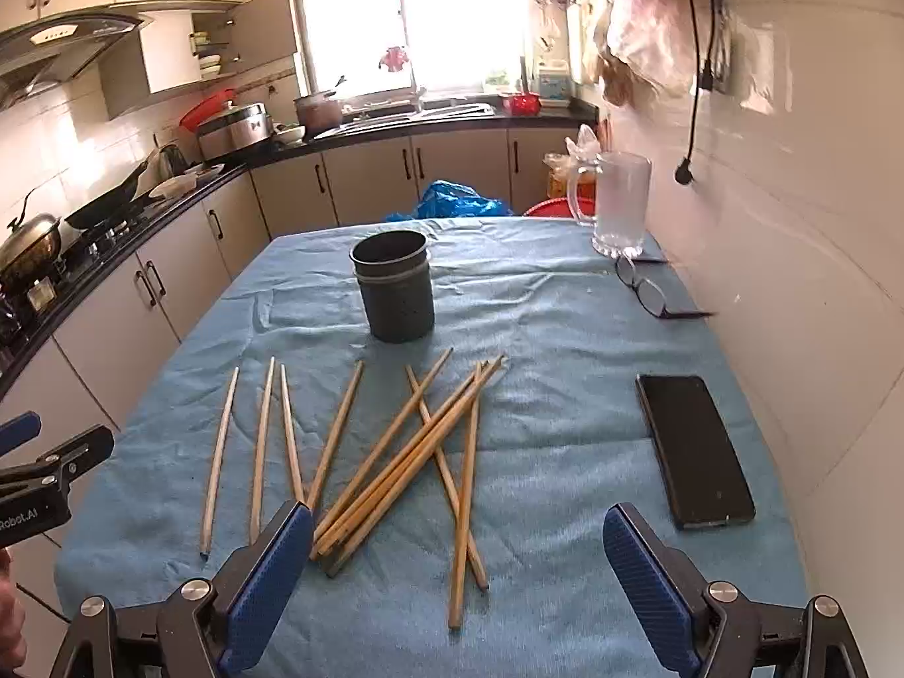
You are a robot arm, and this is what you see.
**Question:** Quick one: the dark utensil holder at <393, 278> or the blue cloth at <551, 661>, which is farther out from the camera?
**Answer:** The dark utensil holder

